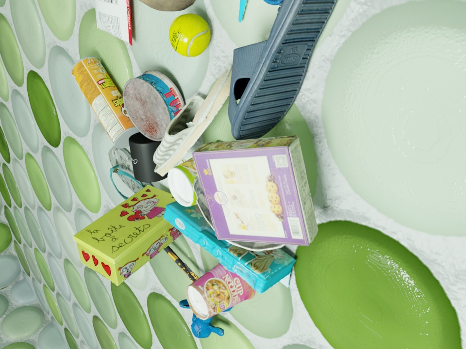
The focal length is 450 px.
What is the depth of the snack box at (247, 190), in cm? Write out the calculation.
Edges: (201, 189), (309, 189)
Physical span ≈ 14.8 cm
Span in pixels = 309 − 201 = 108 px
Distance from the camera = focal length × physical span ÷ span in pixels = 450 × 14.8 ÷ 108 = 61.7 cm
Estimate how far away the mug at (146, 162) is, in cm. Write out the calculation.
Edges: (140, 132), (149, 183)
Physical span ≈ 10.9 cm
Span in pixels = √((149 − 140)² + (183 − 132)²) = 52 px
Distance from the camera = focal length × physical span ÷ span in pixels = 450 × 10.9 ÷ 52 = 94.3 cm
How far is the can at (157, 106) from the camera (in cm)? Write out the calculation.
Edges: (167, 76), (134, 125)
Physical span ≈ 11.5 cm
Span in pixels = √((167 − 134)² + (125 − 76)²) = 59 px
Distance from the camera = focal length × physical span ÷ span in pixels = 450 × 11.5 ÷ 59 = 87.7 cm
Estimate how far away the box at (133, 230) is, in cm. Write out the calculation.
Edges: (81, 262), (174, 199)
Physical span ≈ 23.4 cm
Span in pixels = √((174 − 81)² + (262 − 199)²) = 112 px
Distance from the camera = focal length × physical span ÷ span in pixels = 450 × 23.4 ÷ 112 = 94.0 cm
